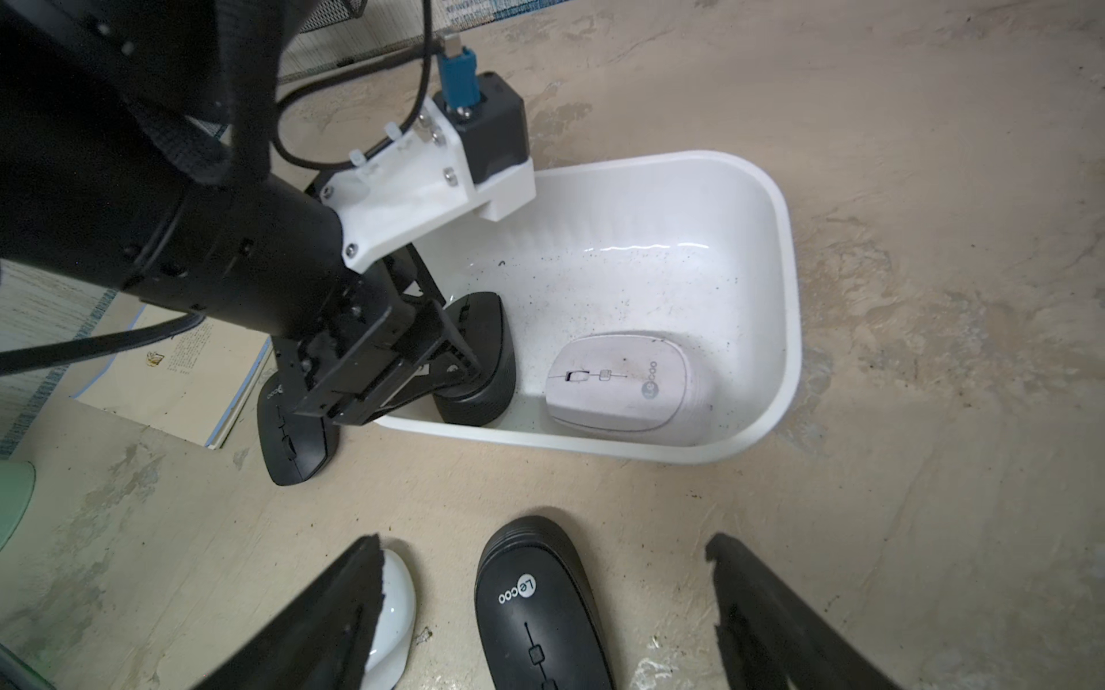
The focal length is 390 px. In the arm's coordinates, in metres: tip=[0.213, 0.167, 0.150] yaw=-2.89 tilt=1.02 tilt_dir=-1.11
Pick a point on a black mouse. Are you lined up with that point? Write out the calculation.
Black mouse: pixel (535, 600)
Where the gripper would land if lowered straight down: (628, 574)
Error right in the picture ≈ -0.042 m
Error up in the picture ≈ -0.011 m
Picture right, in the arm's axes = (cos(yaw), sin(yaw)) = (cos(-2.89), sin(-2.89)) = (-0.969, -0.249)
Picture up, in the arm's axes = (-sin(yaw), cos(yaw)) = (0.249, -0.969)
Move = error right * picture right + error up * picture up = -0.042 * (-0.969, -0.249) + (-0.011) * (0.249, -0.969) = (0.038, 0.021) m
Goal = tip + move = (0.213, 0.167) + (0.038, 0.021) = (0.251, 0.188) m
Length of the move = sqrt(0.038^2 + 0.021^2) = 0.043 m
Lined up (within 0.02 m)? 0.043 >= 0.02, so no
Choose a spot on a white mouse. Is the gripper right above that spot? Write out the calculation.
White mouse: pixel (385, 664)
Where the gripper would land if lowered straight down: (628, 574)
Error right in the picture ≈ -0.139 m
Error up in the picture ≈ -0.043 m
Picture right, in the arm's axes = (cos(yaw), sin(yaw)) = (cos(-2.89), sin(-2.89)) = (-0.969, -0.249)
Picture up, in the arm's axes = (-sin(yaw), cos(yaw)) = (0.249, -0.969)
Move = error right * picture right + error up * picture up = -0.139 * (-0.969, -0.249) + (-0.043) * (0.249, -0.969) = (0.124, 0.076) m
Goal = tip + move = (0.213, 0.167) + (0.124, 0.076) = (0.337, 0.243) m
Length of the move = sqrt(0.124^2 + 0.076^2) = 0.145 m
Lined up (within 0.02 m)? 0.145 >= 0.02, so no
